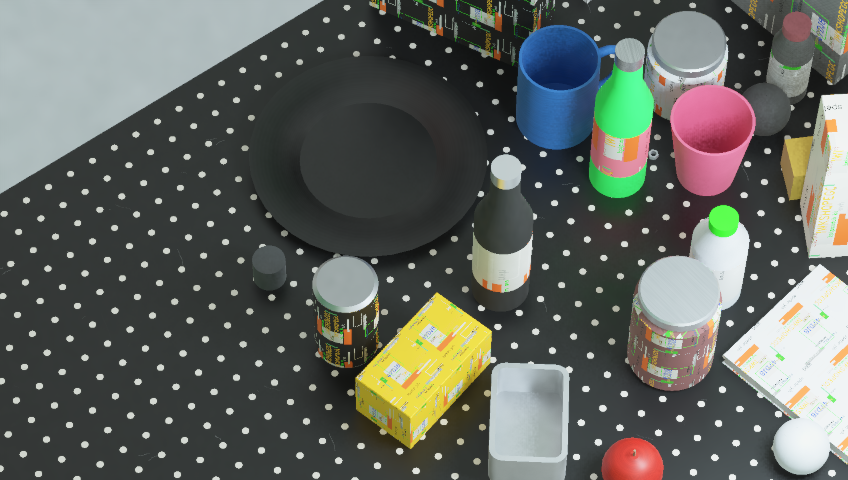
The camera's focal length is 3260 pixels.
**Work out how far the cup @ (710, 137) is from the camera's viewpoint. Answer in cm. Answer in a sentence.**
The cup @ (710, 137) sits about 346 centimeters away.

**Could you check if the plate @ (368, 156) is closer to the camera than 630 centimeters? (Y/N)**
Y.

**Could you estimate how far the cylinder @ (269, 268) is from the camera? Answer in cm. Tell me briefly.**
Maybe 336 centimeters.

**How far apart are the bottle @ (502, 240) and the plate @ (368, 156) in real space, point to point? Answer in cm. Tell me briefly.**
Looks like 27 centimeters.

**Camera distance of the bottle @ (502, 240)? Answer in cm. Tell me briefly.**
Somewhere near 325 centimeters.

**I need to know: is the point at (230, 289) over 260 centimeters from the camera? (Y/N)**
Y.

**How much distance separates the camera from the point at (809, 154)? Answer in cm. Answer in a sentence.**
Its depth is about 342 centimeters.

